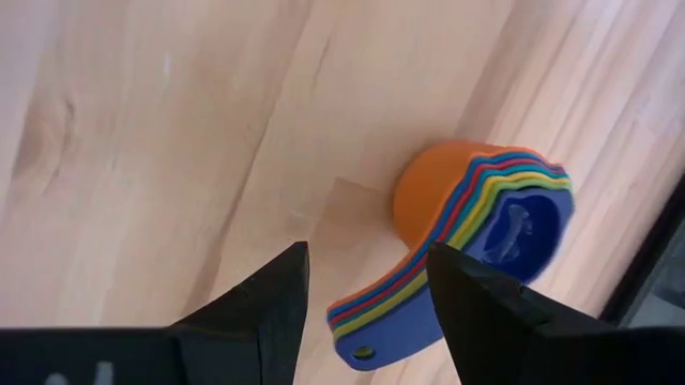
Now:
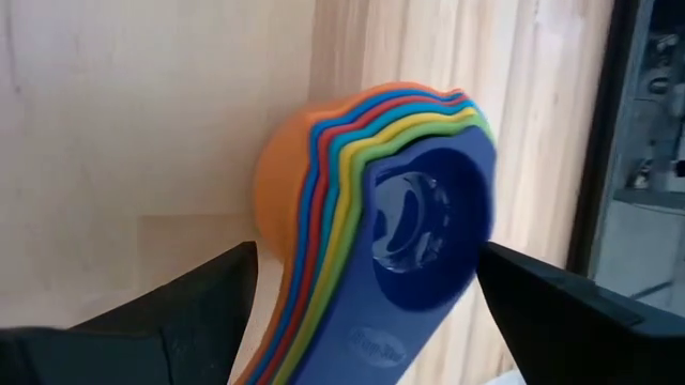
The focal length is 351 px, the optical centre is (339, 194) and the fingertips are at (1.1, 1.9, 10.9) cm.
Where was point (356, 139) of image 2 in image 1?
[497, 175]
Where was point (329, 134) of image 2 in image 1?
[482, 166]
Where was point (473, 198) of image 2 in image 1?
[548, 232]
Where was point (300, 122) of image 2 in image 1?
[452, 150]
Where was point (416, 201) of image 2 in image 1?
[510, 222]
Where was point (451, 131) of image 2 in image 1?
[551, 188]
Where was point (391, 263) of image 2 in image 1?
[485, 255]
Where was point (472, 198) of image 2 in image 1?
[548, 232]
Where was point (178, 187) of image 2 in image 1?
[362, 166]
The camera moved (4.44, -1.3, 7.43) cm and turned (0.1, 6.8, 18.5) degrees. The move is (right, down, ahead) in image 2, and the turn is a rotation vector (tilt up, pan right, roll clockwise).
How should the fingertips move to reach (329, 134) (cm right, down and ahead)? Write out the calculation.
In image 1: (482, 166)
Lens distortion: small
Without the rotation = (482, 166) rotated by (-0.1, -6.8, -18.5) degrees = (421, 132)
Parallax in x = 421 - 329 = 92 px
Pixels from centre = 421 - 339 = 82 px
Depth = (focal length * move right - pixels from centre * move ahead) / parallax = (351 * 4.44 - 82 * 7.43) / 92 = (1558.44 - 609.26) / 92 = 949.18 / 92 = 10.3 cm
Right of the camera = (x - centre x) * depth / focal length = (329 - 339) * 10.3 / 351 = -0.3 cm
Down from the camera = (y - centre y) * depth / focal length = (134 - 194) * 10.3 / 351 = -1.8 cm
Offset = (right, down, depth) - fingertips = (-0.3, -1.8, 10.3) - (1.1, 1.9, 10.9) = (-1.4, -3.7, -0.6) cm
Would closing now pinch that exact spot? no
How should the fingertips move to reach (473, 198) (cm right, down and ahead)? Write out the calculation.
In image 1: (548, 232)
Lens distortion: small, but the shift is too small to rely on once the turn is undone
Depth by eye ~ 11.3 cm
Right of the camera = (x - centre x) * depth / focal length = (473 - 339) * 11.3 / 351 = 4.3 cm
Down from the camera = (y - centre y) * depth / focal length = (198 - 194) * 11.3 / 351 = 0.1 cm
Offset = (right, down, depth) - fingertips = (4.3, 0.1, 11.3) - (1.1, 1.9, 10.9) = (3.2, -1.8, 0.4) cm
Would closing now pinch that exact spot? maybe
